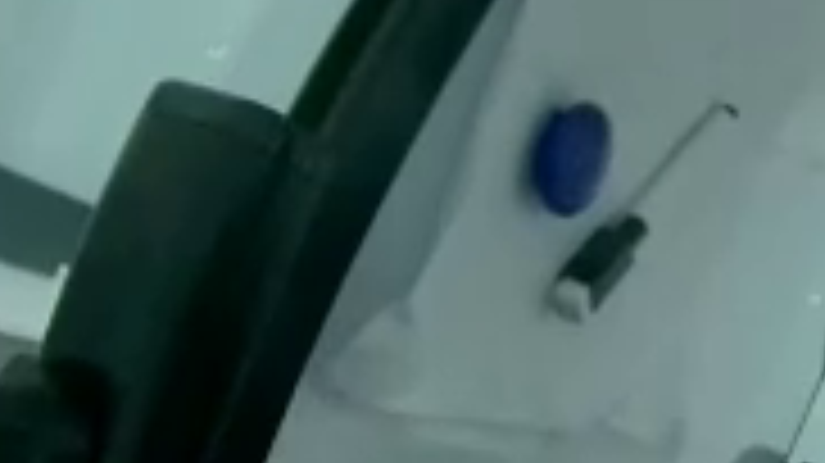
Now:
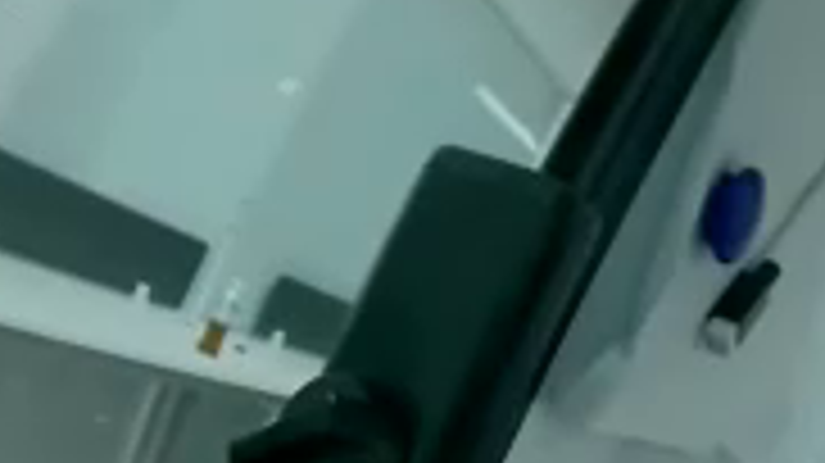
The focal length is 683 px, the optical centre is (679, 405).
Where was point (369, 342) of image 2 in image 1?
[72, 315]
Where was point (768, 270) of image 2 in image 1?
[632, 226]
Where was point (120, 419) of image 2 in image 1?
hidden
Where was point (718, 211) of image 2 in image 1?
[547, 156]
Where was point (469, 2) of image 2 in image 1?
out of view
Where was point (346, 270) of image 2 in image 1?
hidden
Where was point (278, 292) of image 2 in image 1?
hidden
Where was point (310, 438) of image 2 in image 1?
out of view
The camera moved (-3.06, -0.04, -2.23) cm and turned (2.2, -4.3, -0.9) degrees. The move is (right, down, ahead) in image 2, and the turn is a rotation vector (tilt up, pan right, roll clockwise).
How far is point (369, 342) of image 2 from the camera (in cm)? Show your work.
Match in image 1: (72, 315)
Lens distortion: too large to triangulate
Depth by eye ≈ 11.4 cm
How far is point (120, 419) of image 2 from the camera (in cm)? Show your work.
Match in image 1: hidden, so can't triangulate
Depth by eye ≈ 199.0 cm
